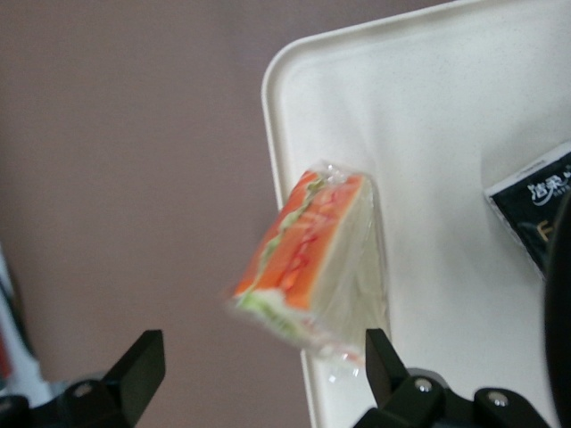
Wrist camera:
Q: Is the tray @ (x=437, y=100) less than 3.4 inches from the gripper's fingertips?
A: no
